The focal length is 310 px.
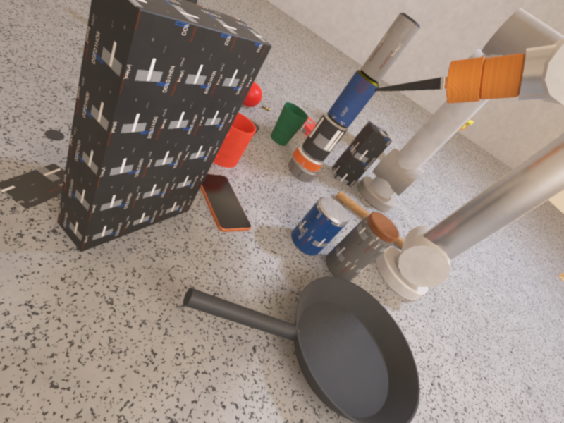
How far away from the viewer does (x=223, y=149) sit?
2.197ft

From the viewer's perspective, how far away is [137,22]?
234 millimetres

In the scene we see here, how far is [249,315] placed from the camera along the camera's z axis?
39.6 centimetres

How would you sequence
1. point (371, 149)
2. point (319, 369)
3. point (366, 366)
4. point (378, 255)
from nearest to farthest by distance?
point (319, 369), point (366, 366), point (378, 255), point (371, 149)

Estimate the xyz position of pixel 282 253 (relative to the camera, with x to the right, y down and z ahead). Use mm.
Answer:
(1, 83, 603)

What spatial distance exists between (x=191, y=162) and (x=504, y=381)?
82.8 cm

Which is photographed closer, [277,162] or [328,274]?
[328,274]

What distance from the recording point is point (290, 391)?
41.8 cm

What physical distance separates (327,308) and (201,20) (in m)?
0.475

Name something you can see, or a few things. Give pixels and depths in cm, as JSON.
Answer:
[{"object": "cup", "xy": [288, 123], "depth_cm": 88.6}, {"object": "coin", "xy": [54, 135], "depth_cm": 50.6}, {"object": "can", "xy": [306, 160], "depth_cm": 81.1}]

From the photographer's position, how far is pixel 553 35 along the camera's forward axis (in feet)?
2.175

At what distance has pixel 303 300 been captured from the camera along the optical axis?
19.96 inches

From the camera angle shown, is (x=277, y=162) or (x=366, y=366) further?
(x=277, y=162)

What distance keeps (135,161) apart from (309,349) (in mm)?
366

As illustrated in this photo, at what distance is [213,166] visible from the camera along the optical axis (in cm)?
68.1

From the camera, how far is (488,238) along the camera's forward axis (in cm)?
142.9

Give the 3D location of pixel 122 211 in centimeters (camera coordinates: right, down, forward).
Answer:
(-20.9, 0.0, 40.0)

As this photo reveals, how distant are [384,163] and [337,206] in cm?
40.6
